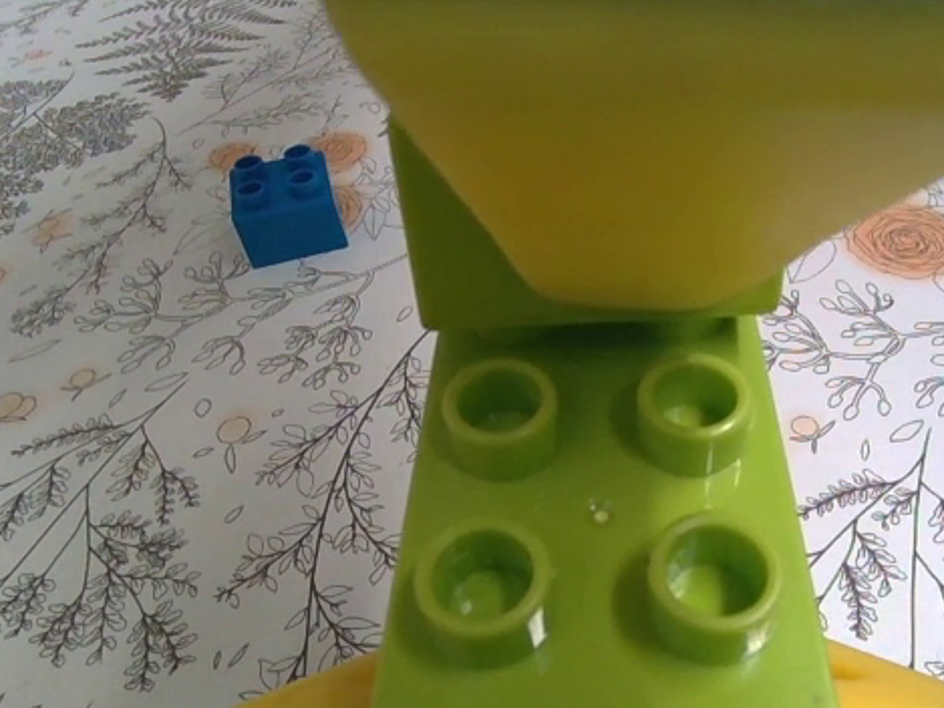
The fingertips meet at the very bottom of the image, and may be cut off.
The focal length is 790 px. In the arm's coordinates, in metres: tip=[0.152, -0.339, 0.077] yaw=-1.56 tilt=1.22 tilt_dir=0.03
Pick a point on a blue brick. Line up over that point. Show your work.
Blue brick: pixel (286, 220)
Spot straight below the gripper: (605, 674)
Error right in the picture ≈ -0.100 m
Error up in the picture ≈ 0.168 m
Picture right, in the arm's axes = (cos(yaw), sin(yaw)) = (cos(-1.56), sin(-1.56)) = (0.011, -1.000)
Picture up, in the arm's axes = (-sin(yaw), cos(yaw)) = (1.000, 0.011)
Move = error right * picture right + error up * picture up = -0.100 * (0.011, -1.000) + 0.168 * (1.000, 0.011) = (0.167, 0.102) m
Target = tip + move = (0.152, -0.339) + (0.167, 0.102) = (0.319, -0.237) m
Length of the move = sqrt(0.167^2 + 0.102^2) = 0.196 m
Lined up before moving (within 0.02 m)? 0.196 >= 0.02, so no
